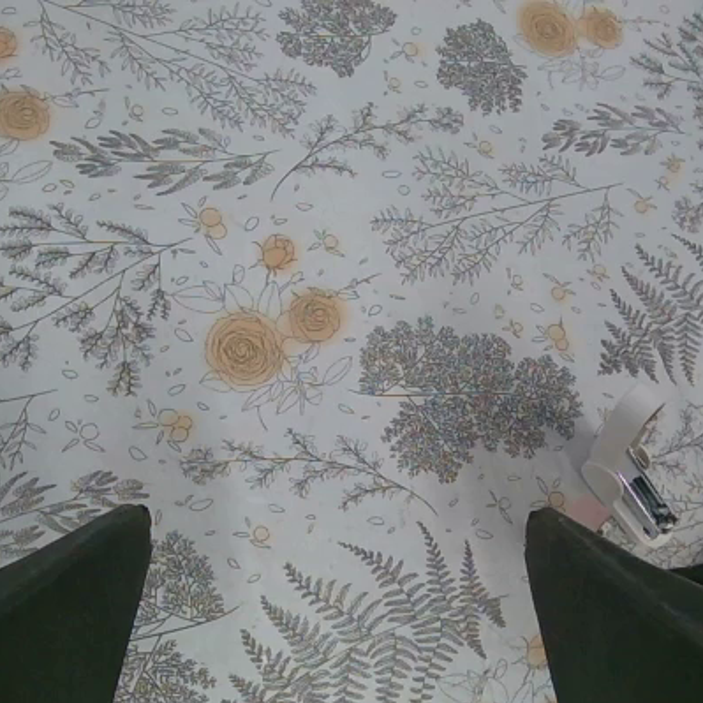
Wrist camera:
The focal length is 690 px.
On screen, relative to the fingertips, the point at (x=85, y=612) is lower.
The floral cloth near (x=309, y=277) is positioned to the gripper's left.
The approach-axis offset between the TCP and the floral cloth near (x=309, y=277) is 213 millimeters.
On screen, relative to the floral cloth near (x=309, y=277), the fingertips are lower.
